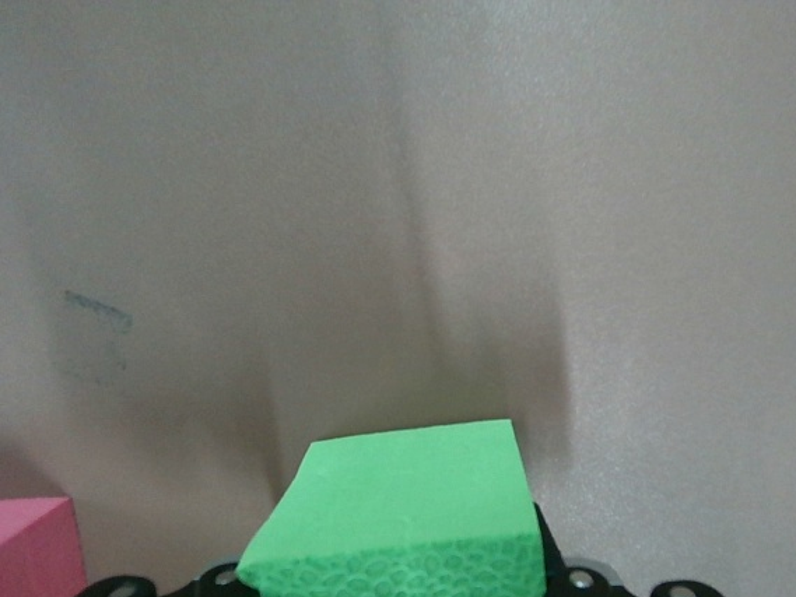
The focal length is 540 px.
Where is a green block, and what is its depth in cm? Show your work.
Position in the image: (396, 558)
Endpoints: (238, 572), (540, 539)
Span in pixels = sqrt((540 - 238)**2 + (572 - 539)**2) = 304 px
Physical span ~ 5.8 cm
Distance from the camera = focal length * physical span / span in pixels = 540 * 5.8 / 304 = 10.3 cm
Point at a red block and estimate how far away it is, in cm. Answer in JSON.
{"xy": [42, 562], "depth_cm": 15.5}
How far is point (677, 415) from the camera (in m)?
0.163
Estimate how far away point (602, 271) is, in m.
0.155
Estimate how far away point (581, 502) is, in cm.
16.7
